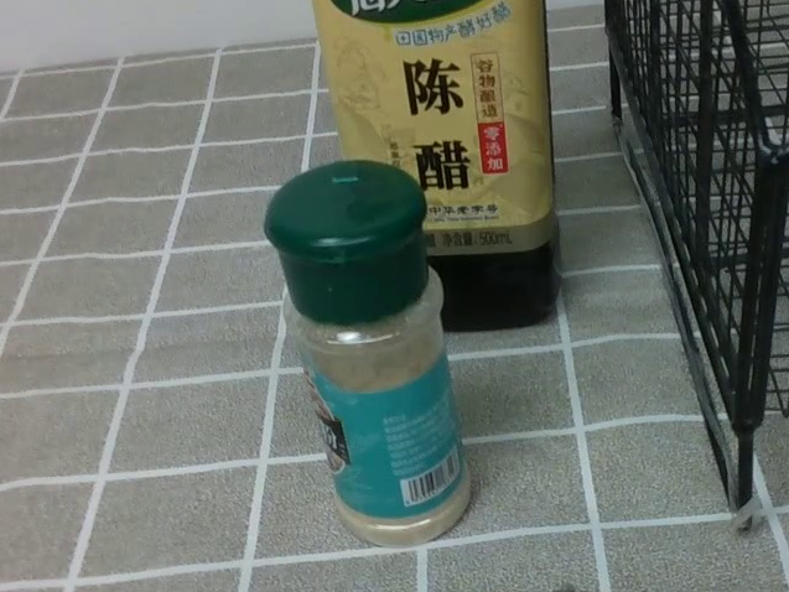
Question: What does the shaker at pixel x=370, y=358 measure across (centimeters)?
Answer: 3.4 cm or so.

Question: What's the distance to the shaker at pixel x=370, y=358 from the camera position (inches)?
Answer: 10.1 in or so.

